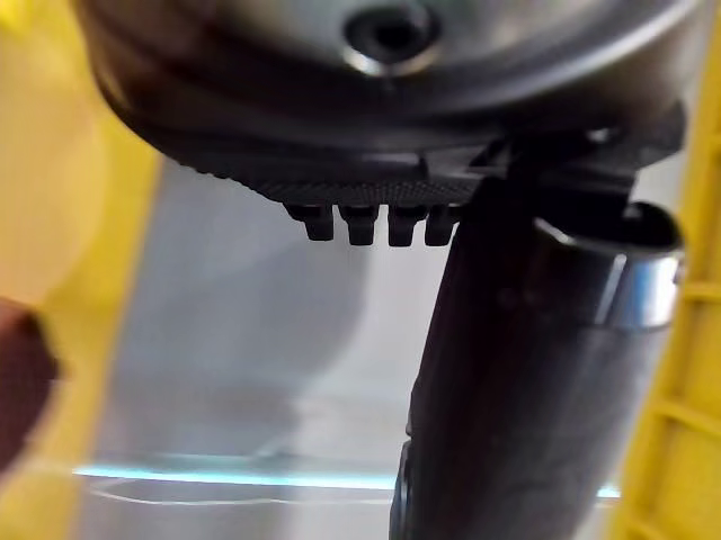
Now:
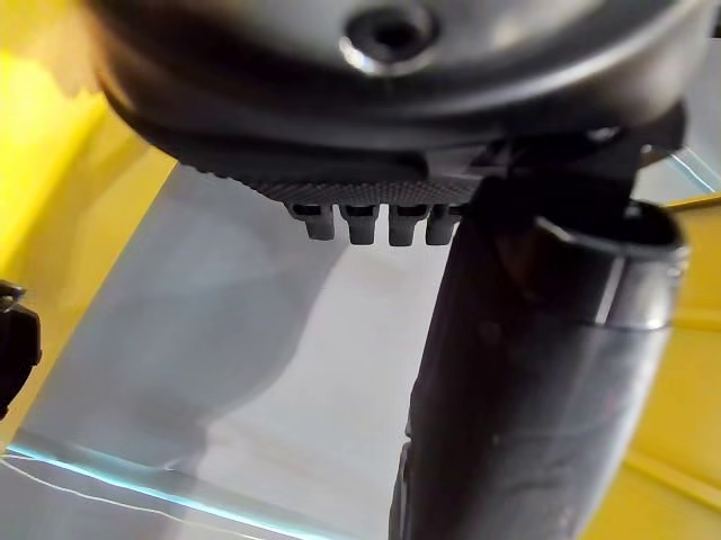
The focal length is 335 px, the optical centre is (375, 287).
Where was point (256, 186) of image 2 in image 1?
on the gripper
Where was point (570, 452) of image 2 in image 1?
on the gripper
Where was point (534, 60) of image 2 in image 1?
on the gripper
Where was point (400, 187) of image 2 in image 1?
on the gripper
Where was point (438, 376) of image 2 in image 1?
on the gripper
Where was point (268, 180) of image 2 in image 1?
on the gripper
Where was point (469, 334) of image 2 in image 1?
on the gripper
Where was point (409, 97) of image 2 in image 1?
on the gripper
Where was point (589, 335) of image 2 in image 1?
on the gripper
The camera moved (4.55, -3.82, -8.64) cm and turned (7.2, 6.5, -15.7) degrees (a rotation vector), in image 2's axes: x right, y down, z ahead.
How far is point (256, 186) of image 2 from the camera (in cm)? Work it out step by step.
Match in image 1: it moves with the camera, so can't triangulate
Depth by eye ≈ 6.8 cm
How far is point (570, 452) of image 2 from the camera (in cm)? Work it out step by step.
Match in image 1: it moves with the camera, so can't triangulate
Depth by eye ≈ 5.2 cm
